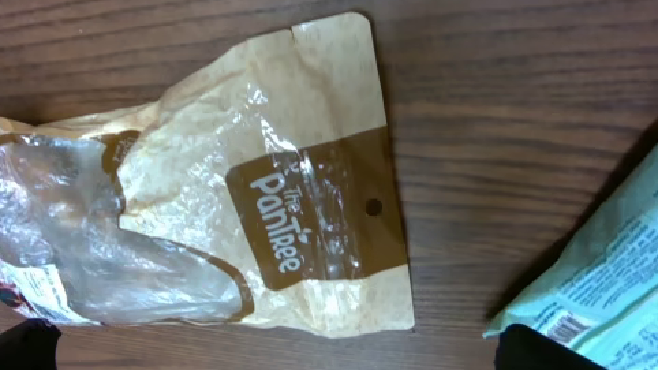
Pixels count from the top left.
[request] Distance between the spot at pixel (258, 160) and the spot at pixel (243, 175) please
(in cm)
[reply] ~0.9 cm.
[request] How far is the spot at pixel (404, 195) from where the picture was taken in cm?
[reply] ~19.8 cm.
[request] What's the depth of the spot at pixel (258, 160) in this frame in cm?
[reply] ~16.8 cm.
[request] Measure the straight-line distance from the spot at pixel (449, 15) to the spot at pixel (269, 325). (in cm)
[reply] ~16.7 cm.
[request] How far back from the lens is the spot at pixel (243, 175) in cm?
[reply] ~17.0 cm.
